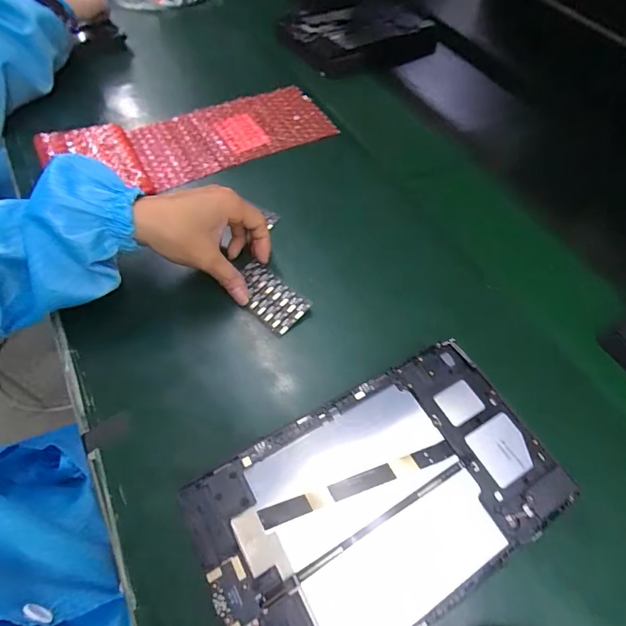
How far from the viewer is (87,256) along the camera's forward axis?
12.47 inches

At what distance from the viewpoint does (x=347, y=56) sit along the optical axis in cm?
62.9

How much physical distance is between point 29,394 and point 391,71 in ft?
3.571

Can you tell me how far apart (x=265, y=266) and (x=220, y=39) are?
530mm

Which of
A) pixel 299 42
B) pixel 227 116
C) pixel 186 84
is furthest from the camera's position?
pixel 186 84

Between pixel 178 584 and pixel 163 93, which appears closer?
pixel 178 584

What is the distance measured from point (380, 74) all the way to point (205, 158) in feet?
1.123

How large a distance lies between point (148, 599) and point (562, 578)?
0.280 metres

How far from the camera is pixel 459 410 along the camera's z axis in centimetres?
29.2

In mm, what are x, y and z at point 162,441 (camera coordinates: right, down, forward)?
(-116, 102, 317)

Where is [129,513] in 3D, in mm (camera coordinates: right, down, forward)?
(-130, 145, 290)

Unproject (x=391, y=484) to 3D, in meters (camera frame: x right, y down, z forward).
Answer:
(0.057, 0.123, 0.268)

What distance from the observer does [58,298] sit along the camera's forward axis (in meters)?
0.335

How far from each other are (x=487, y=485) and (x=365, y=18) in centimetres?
76.2

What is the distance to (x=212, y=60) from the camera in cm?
74.3

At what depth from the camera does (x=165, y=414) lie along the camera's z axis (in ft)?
1.079

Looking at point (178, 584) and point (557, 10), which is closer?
point (178, 584)

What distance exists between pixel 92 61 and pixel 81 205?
1.394 ft

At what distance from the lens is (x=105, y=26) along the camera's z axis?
64.5 cm

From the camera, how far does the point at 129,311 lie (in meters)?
0.410

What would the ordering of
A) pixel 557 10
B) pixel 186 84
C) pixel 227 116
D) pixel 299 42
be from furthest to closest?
1. pixel 557 10
2. pixel 186 84
3. pixel 299 42
4. pixel 227 116

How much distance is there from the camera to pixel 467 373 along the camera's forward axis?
308mm

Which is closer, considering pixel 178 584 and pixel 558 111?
pixel 178 584
